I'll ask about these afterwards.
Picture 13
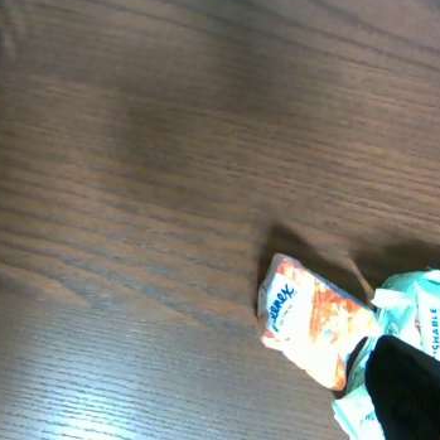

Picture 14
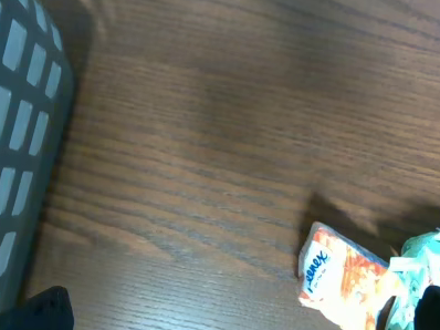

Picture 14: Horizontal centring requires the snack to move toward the left.
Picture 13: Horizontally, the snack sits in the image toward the right.
